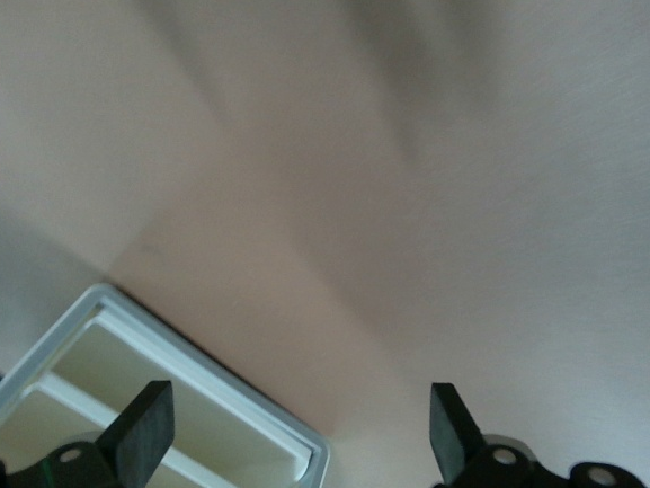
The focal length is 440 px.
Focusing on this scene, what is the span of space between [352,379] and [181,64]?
26.6cm

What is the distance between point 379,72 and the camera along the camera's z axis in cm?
19.1

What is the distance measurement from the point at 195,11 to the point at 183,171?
0.098 meters

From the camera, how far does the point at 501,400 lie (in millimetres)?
315

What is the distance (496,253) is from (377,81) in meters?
0.110

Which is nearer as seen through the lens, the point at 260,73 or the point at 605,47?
the point at 605,47

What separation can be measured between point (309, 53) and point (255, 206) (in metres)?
0.104

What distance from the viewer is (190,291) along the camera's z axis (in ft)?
1.174

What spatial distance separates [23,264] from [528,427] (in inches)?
18.61

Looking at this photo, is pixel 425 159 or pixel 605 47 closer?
pixel 605 47

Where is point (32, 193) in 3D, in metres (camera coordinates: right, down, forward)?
(-0.229, -0.040, 0.340)

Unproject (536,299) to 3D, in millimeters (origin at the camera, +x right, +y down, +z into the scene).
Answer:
(119, 31, 243)

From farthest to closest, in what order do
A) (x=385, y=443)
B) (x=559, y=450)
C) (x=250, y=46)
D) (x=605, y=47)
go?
(x=385, y=443)
(x=559, y=450)
(x=250, y=46)
(x=605, y=47)

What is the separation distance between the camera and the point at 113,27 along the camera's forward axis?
22.0 cm

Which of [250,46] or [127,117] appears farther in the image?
[127,117]

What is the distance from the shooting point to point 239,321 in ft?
1.192

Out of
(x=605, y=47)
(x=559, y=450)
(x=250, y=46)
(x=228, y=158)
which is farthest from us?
(x=559, y=450)

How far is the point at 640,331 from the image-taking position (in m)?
0.234

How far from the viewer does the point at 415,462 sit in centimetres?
42.4

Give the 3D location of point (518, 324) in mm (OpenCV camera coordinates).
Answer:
(116, 48, 260)

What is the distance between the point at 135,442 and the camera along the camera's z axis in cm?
12.2

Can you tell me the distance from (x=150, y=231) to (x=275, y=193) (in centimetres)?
12.1

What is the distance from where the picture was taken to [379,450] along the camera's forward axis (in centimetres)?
43.4
